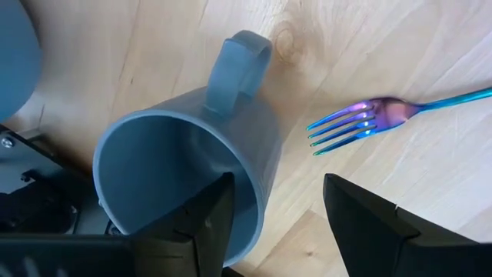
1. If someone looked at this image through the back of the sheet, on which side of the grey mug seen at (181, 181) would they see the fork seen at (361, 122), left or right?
left
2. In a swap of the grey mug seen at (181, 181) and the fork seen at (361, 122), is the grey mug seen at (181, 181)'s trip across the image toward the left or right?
right
